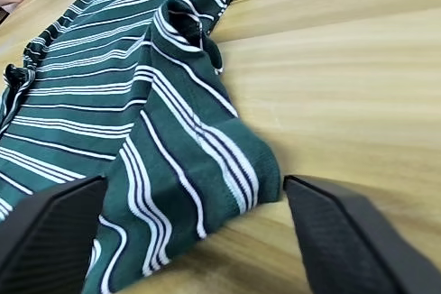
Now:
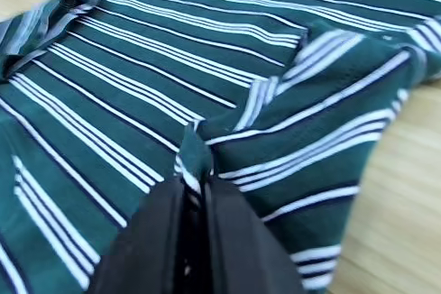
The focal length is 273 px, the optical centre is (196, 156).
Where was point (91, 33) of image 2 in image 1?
[33, 99]
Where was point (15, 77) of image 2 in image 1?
out of view
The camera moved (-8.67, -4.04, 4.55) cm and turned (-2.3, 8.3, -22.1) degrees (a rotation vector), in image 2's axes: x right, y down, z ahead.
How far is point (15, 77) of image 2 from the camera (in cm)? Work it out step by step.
Match in image 1: out of view, so can't triangulate
Depth: about 19.3 cm
